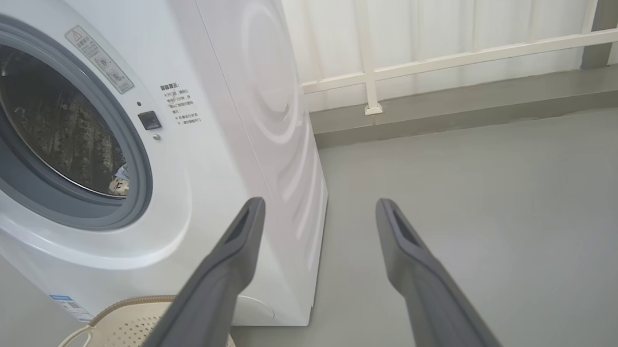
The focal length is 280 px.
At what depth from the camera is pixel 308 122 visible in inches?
30.33

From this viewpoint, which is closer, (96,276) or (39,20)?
(39,20)

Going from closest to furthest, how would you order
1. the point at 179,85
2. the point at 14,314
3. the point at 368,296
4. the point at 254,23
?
the point at 179,85 → the point at 254,23 → the point at 368,296 → the point at 14,314

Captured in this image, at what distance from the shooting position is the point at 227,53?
0.356m

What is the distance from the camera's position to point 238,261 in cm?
8.0

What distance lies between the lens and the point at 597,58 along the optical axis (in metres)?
1.091

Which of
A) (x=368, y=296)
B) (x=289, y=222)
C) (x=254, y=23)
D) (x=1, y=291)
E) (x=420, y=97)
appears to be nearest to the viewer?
(x=254, y=23)

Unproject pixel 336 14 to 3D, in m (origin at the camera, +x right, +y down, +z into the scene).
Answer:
(0.106, -0.627, 1.121)

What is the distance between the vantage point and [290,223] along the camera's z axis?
0.519m

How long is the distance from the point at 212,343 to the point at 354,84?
4.142 ft

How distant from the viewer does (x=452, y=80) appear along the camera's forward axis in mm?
1256

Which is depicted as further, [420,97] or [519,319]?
[420,97]

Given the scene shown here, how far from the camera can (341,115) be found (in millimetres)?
1316

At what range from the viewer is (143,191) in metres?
0.421

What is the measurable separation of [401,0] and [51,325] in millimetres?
1521

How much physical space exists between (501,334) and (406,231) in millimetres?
526

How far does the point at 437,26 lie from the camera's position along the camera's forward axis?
1102mm

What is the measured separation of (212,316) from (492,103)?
128.7cm

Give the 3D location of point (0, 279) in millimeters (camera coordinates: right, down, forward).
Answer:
(-1088, 375, 939)

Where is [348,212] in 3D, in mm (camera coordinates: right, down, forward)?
(118, 117, 839)

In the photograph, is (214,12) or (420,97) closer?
(214,12)

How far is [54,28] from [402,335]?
67.0 centimetres

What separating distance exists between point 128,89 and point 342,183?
0.744 metres
